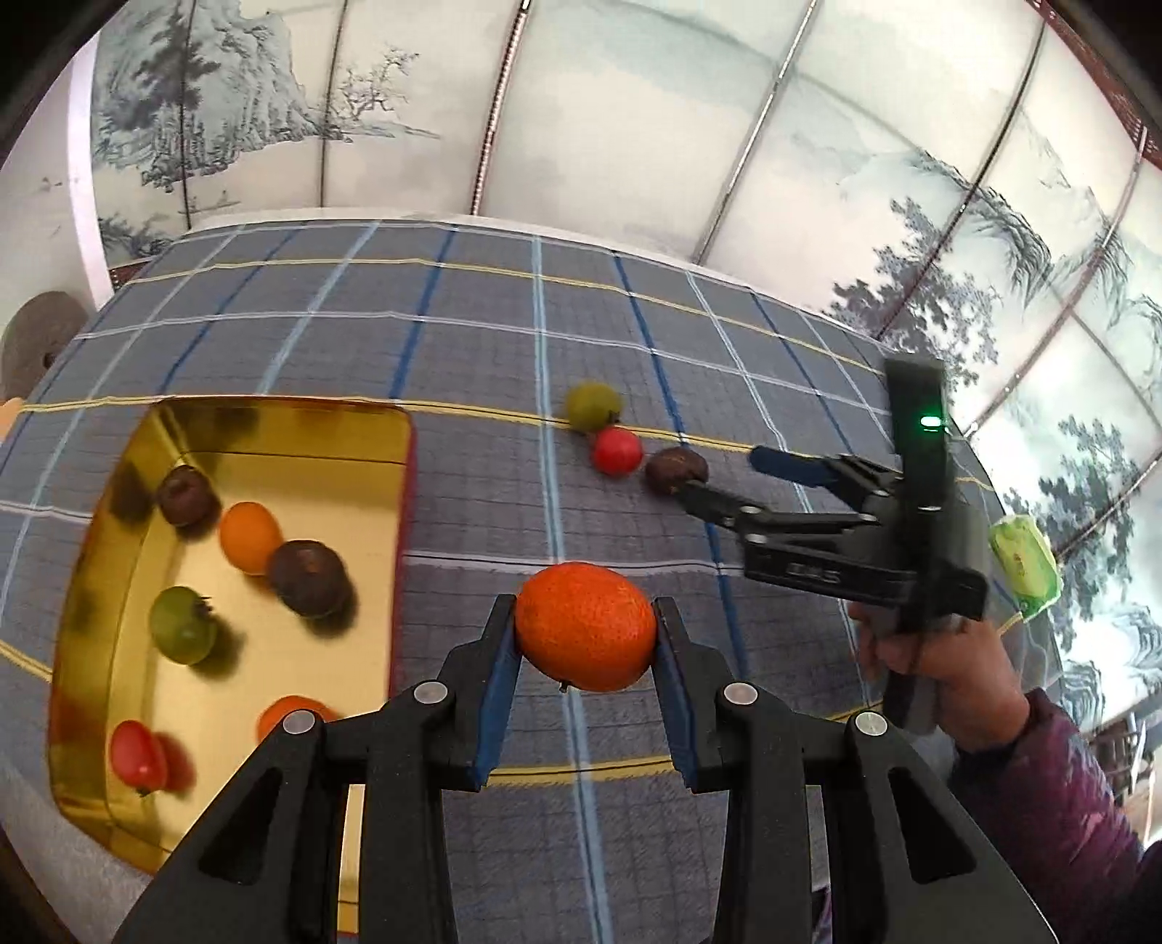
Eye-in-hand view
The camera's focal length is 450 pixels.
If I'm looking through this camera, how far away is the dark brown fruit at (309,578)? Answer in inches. Maybe 6.5 in.
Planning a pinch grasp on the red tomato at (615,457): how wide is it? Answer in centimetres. My estimate is 3.0 cm.
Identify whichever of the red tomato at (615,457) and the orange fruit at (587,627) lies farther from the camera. The red tomato, it's more distant.
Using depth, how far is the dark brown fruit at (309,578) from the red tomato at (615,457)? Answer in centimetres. Close to 18.2 cm.
